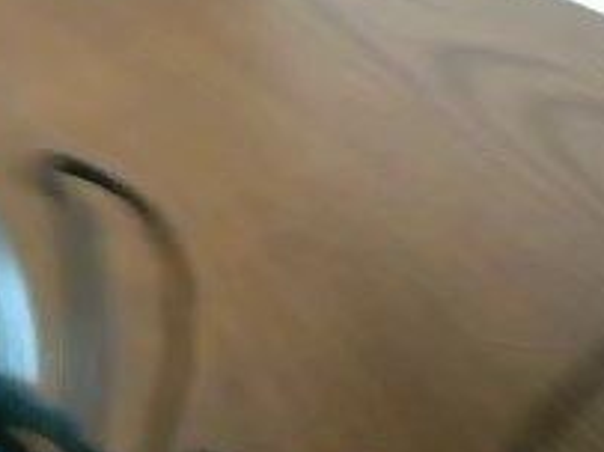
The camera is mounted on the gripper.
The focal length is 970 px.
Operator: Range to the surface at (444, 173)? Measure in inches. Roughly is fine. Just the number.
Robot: 20
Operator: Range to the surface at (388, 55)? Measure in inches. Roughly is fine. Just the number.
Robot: 25
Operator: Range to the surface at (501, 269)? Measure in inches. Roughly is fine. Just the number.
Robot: 18
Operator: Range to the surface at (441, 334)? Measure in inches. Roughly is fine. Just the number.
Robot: 17
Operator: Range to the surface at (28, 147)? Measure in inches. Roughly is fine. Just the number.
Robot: 24
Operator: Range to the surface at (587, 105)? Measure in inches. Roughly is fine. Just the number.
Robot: 21
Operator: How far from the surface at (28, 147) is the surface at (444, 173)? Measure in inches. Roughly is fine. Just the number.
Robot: 11
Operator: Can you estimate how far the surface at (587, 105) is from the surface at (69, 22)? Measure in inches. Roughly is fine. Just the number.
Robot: 16
